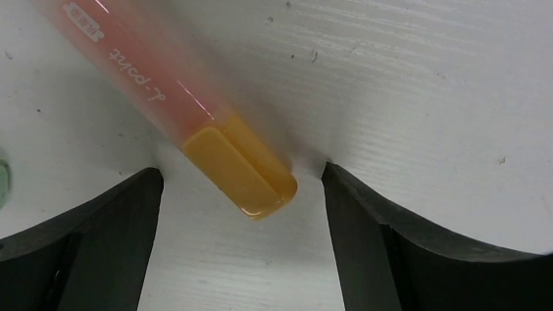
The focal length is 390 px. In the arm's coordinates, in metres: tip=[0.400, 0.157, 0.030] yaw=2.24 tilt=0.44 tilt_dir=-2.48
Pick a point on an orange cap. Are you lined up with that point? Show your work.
Orange cap: at (239, 166)
Where the gripper would land: (242, 174)
Error right in the picture ~ -0.001 m
Error up in the picture ~ 0.011 m
Picture right, in the arm's axes = (cos(yaw), sin(yaw)) = (cos(2.24), sin(2.24)) = (-0.620, 0.784)
Picture up, in the arm's axes = (-sin(yaw), cos(yaw)) = (-0.784, -0.620)
Move = error right * picture right + error up * picture up = -0.001 * (-0.620, 0.784) + 0.011 * (-0.784, -0.620) = (-0.008, -0.008) m
Target = tip + move = (0.400, 0.157) + (-0.008, -0.008) = (0.392, 0.149) m
Distance to move = sqrt((-0.008)**2 + (-0.008)**2) = 0.011 m
Lined up (within 0.02 m)? 0.011 < 0.02, so yes
